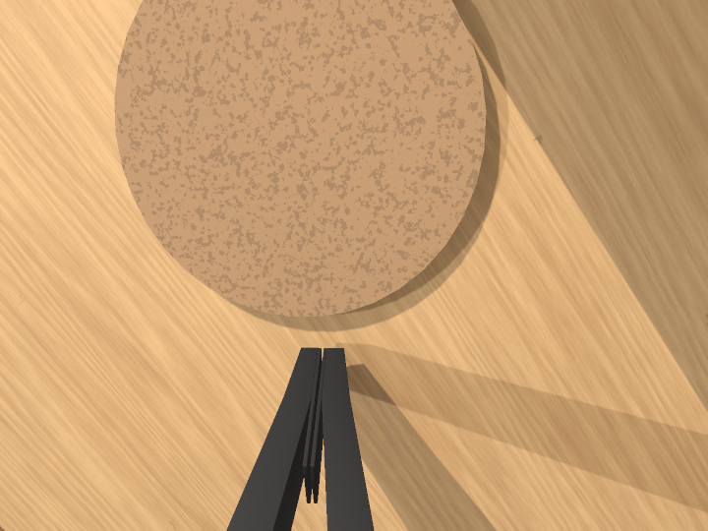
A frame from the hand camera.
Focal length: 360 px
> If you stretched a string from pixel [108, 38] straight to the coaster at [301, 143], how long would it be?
5.9cm
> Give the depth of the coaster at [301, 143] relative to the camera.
9.2cm
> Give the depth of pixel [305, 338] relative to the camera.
11.1cm
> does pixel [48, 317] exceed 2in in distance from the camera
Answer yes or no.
Yes
